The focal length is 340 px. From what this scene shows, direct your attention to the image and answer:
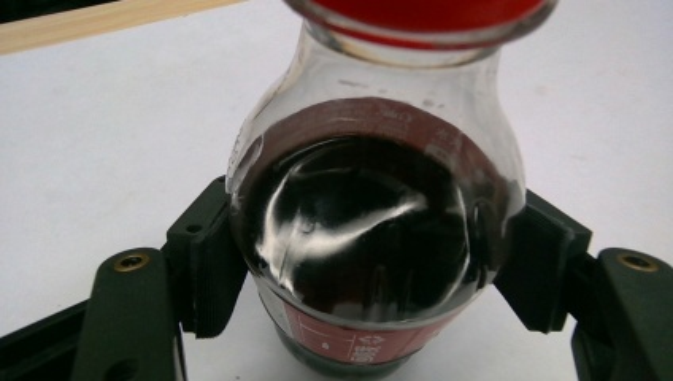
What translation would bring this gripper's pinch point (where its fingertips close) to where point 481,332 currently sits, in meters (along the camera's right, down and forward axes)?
(0.056, 0.058, 0.043)

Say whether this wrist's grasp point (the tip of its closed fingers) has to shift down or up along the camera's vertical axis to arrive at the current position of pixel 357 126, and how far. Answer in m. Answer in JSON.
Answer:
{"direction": "up", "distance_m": 0.018}

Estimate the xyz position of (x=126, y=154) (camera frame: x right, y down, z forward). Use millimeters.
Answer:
(-126, -21, 207)

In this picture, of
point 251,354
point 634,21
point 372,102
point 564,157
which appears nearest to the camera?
point 372,102

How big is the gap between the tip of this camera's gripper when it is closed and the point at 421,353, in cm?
8.1

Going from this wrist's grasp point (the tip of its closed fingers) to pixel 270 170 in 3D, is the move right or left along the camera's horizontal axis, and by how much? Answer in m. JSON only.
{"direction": "left", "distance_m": 0.024}

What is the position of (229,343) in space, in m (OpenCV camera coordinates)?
(-0.046, 0.067, 0.148)

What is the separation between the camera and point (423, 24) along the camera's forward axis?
0.045 metres

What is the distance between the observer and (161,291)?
60 mm

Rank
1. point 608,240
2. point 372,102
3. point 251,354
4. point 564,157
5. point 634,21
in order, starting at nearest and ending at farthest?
point 372,102, point 251,354, point 608,240, point 564,157, point 634,21

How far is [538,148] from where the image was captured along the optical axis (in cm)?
21.8

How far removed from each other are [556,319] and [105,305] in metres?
0.091

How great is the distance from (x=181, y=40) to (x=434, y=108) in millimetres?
277

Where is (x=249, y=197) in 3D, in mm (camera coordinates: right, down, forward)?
(-18, 2, 73)

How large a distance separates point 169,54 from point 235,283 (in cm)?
24.0

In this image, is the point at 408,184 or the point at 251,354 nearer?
the point at 408,184

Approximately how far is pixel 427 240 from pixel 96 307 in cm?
5.9

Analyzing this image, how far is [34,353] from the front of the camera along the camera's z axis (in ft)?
0.194

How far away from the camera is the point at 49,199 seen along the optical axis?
188 millimetres

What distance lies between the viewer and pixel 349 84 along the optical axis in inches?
2.41

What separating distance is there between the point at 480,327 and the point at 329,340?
105 mm

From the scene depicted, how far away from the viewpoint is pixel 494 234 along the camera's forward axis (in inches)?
2.87

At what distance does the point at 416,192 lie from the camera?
0.212 ft

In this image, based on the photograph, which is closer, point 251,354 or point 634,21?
point 251,354

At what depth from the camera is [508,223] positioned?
0.077m

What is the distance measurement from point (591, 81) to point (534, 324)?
25.6 centimetres

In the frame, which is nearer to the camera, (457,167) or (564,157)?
(457,167)
